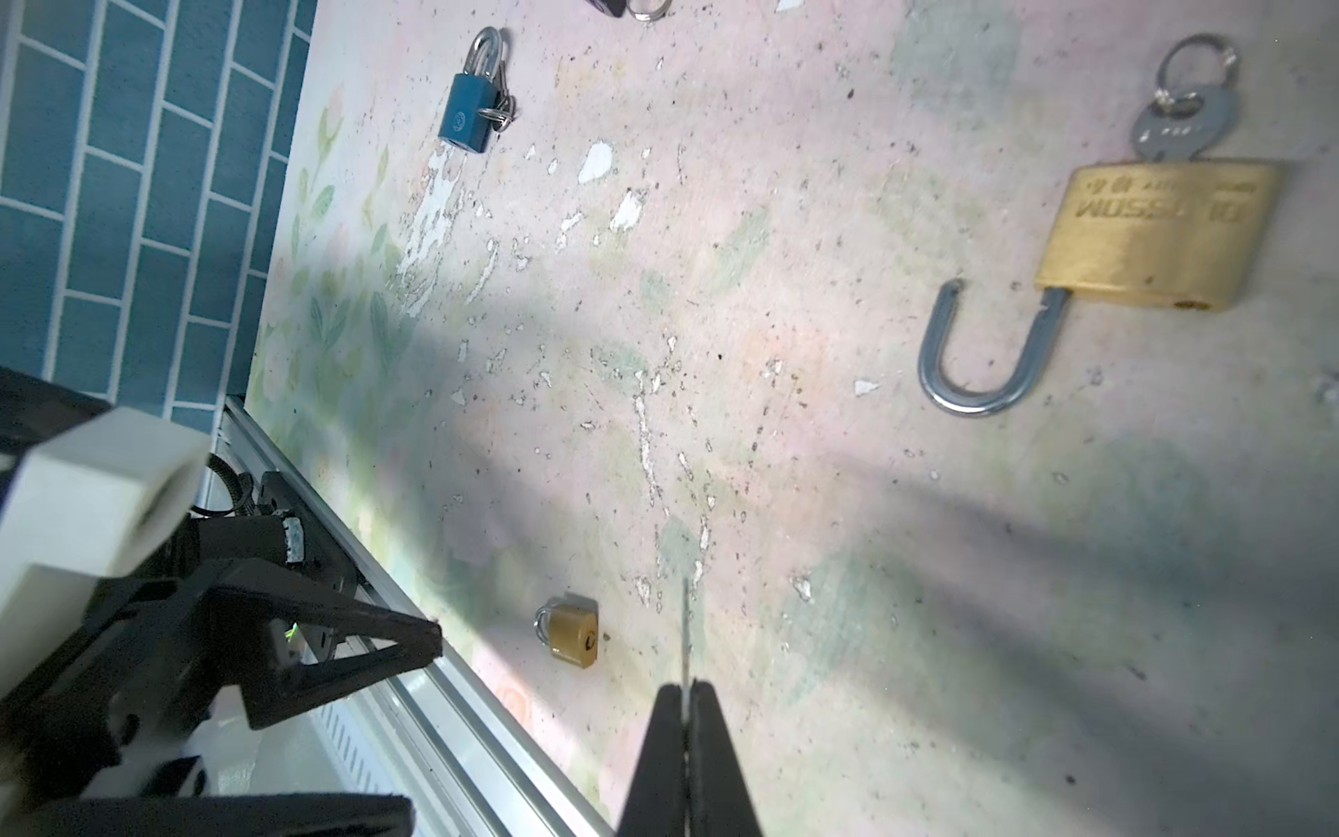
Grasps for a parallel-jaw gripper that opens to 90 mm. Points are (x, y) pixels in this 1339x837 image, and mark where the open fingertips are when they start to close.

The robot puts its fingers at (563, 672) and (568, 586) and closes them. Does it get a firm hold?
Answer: Yes

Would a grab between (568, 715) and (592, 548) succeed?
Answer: Yes

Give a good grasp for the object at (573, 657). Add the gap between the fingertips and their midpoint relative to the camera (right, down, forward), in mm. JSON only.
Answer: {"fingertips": [[563, 682], [567, 576]], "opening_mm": 43, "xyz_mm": [-51, 79, 209]}

